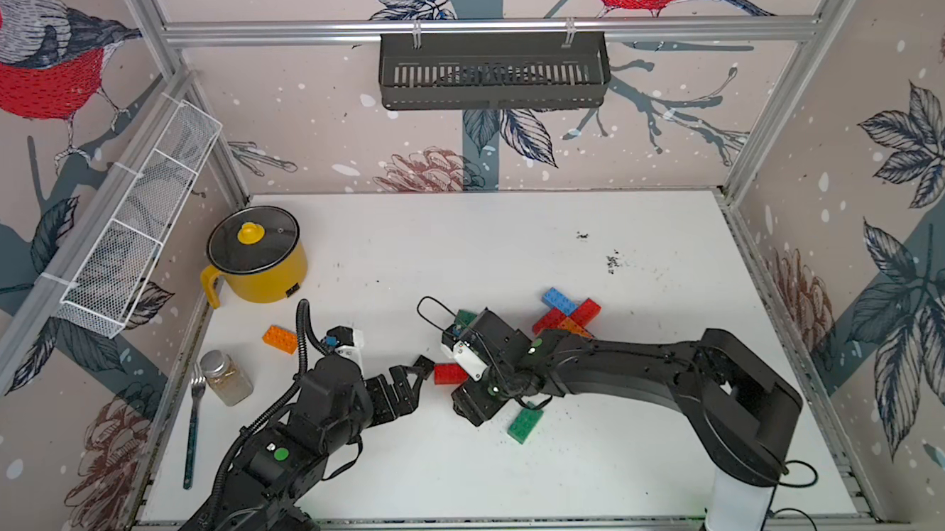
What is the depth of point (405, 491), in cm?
82.0
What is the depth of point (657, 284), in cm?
107.2
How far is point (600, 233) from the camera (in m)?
1.156
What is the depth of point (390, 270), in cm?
109.5
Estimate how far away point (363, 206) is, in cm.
123.0
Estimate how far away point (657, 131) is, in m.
1.150
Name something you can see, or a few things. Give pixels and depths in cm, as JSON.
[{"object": "yellow pot with black lid", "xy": [258, 253], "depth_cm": 98.1}, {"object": "small glass spice jar", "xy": [221, 371], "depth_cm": 83.7}, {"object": "fork with green handle", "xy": [198, 386], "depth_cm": 92.1}, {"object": "black hanging wire basket", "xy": [458, 70], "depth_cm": 107.8}, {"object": "white wire mesh shelf", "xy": [145, 204], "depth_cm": 90.2}]
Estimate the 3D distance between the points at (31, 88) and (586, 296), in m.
0.942
